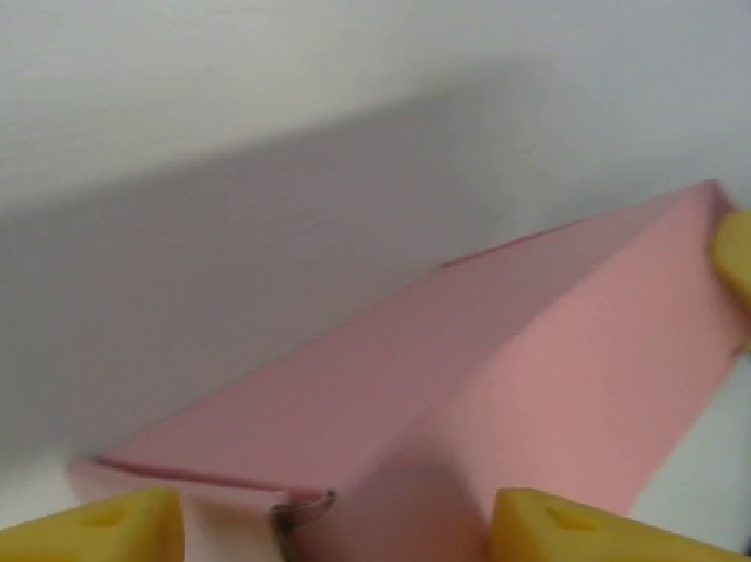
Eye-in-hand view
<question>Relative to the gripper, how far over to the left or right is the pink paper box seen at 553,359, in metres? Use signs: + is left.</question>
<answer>-0.040</answer>
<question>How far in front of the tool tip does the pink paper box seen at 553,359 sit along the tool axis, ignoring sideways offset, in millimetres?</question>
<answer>30</answer>
